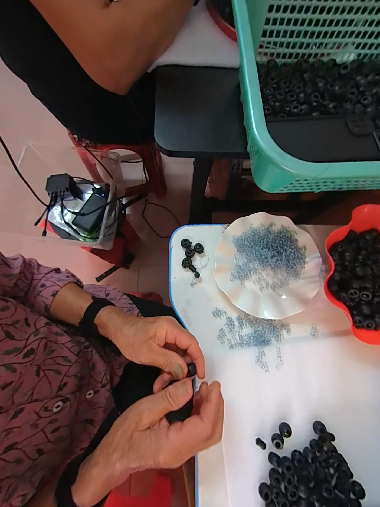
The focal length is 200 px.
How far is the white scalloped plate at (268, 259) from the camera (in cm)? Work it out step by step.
Edge pixels: (214, 266), (321, 266)
True size ≈ 19.4 cm
Size in pixels = 321 - 214 = 107 px
Distance = focal length × true size / size in pixels = 200 × 19.4 / 107 = 36.3 cm
